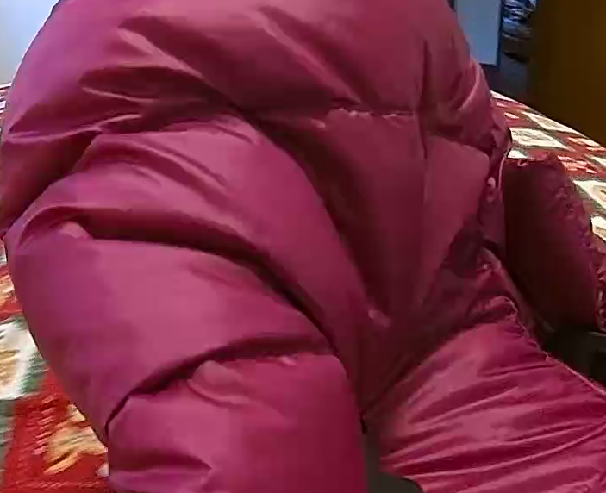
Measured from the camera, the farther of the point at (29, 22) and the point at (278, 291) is the point at (29, 22).
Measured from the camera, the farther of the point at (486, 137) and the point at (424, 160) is the point at (486, 137).
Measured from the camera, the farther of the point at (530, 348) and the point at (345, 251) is the point at (530, 348).
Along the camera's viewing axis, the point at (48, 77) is 10.4 centimeters out.
